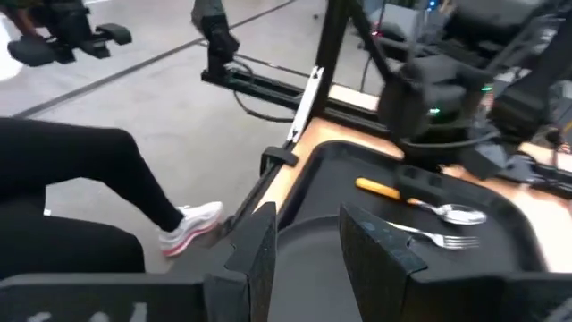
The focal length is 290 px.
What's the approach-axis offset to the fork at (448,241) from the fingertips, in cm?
24.8 centimetres

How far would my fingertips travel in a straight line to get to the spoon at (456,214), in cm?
42.9 centimetres

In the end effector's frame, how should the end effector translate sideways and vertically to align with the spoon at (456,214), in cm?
right: 25.8 centimetres, then down: 17.6 centimetres

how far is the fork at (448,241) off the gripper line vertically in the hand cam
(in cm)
down: 19.4 centimetres

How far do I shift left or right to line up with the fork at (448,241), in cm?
right: 22.5 centimetres

